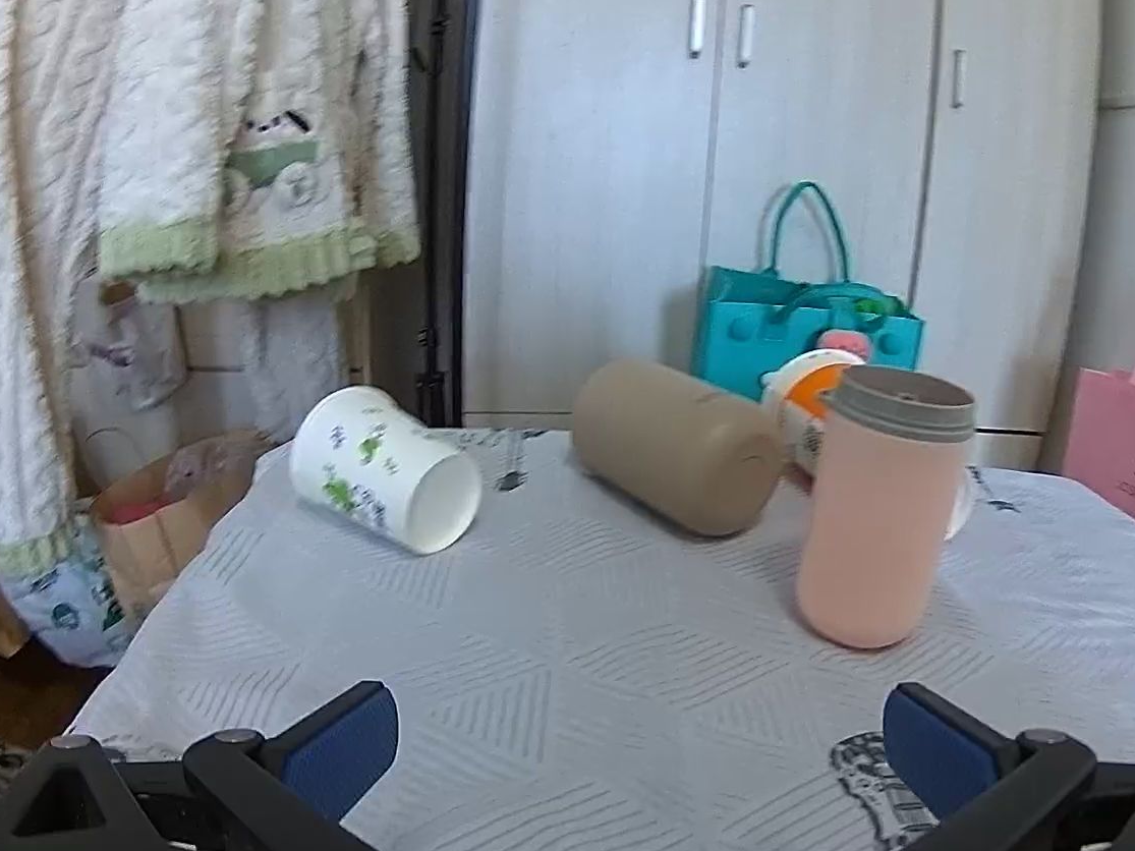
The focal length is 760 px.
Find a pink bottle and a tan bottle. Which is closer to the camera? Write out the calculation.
Pink bottle: pixel (897, 432), depth ≈ 27.0 cm
Tan bottle: pixel (682, 445), depth ≈ 38.1 cm
Comparison: 27.0 < 38.1
Closer: pink bottle
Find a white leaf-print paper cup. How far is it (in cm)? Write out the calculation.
Location: (359, 459)
Edge pixels: (361, 525), (412, 418)
Size in the image = √((412 - 361)² + (525 - 418)²) = 119 px
Actual size ≈ 5.8 cm
Depth = focal length × actual size / size in the image = 760 × 5.8 / 119 = 37.0 cm
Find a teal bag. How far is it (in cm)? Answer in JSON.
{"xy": [761, 317], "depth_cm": 91.7}
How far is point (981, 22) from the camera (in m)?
0.945
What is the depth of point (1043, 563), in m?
0.412
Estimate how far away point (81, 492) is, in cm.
120.0
